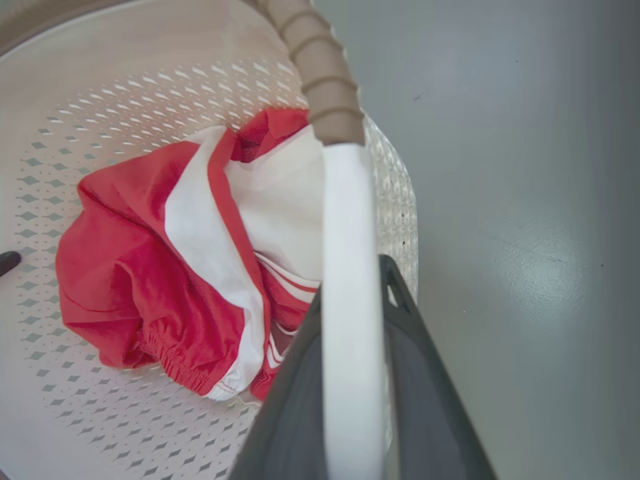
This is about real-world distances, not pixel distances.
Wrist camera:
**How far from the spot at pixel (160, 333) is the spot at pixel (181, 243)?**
Just about 58 mm.

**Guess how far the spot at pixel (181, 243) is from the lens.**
Approximately 168 mm.

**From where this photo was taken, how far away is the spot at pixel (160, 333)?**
Its depth is about 189 mm.

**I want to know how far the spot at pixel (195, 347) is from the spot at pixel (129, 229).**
Around 78 mm.

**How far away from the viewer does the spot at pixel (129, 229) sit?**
195 mm.

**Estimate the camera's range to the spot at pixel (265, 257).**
It's roughly 177 mm from the lens.

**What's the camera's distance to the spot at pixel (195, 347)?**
About 190 mm from the camera.

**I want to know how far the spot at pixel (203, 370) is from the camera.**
192 mm or so.

